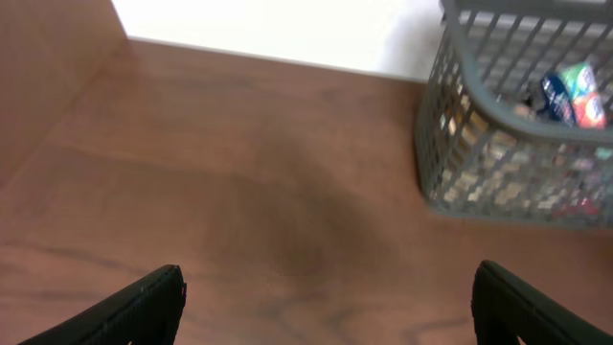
In this image, the basket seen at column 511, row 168 sits on the gripper's right.
The remaining forward travel before the fingers are even with the basket is 29 centimeters.
